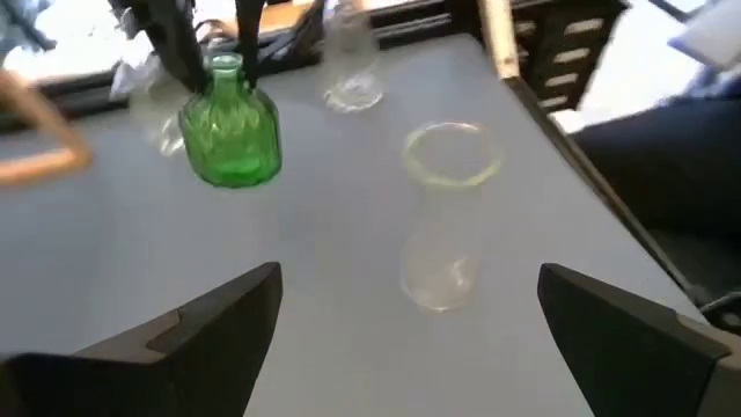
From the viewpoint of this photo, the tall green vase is 238 millimetres away.
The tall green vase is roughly 61 millimetres across.
